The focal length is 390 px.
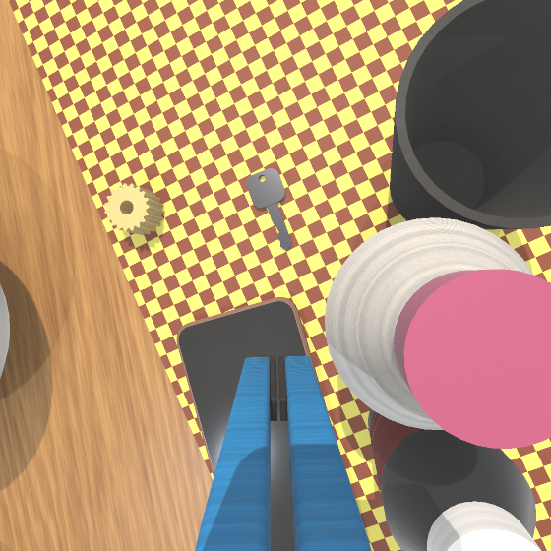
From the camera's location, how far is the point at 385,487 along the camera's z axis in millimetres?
143

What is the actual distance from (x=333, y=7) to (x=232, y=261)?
15.6cm

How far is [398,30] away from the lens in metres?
0.217

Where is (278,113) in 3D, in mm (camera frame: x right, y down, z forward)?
(2, -94, 228)

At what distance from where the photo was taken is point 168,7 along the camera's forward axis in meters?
0.238

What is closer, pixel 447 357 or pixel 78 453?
pixel 447 357

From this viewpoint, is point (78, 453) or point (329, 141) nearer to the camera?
point (329, 141)

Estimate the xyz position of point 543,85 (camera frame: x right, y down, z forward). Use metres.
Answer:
(0.099, -0.070, 0.144)

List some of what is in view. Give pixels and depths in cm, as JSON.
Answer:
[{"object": "bottle", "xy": [445, 333], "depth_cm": 6.6}, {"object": "cup", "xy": [477, 118], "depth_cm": 18.2}, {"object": "key", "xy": [270, 200], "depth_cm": 22.5}, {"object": "gear", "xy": [142, 213], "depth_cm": 22.0}]

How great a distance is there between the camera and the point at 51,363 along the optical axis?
255 millimetres

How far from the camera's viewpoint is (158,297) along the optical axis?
9.43 inches

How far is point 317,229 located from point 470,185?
84 millimetres

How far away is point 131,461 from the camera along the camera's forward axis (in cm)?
24.6

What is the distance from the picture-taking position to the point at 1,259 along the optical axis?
261 millimetres

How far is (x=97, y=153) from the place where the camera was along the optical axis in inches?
9.69

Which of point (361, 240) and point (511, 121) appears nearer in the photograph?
point (511, 121)

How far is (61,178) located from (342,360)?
0.756ft

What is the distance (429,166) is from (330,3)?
0.110 meters
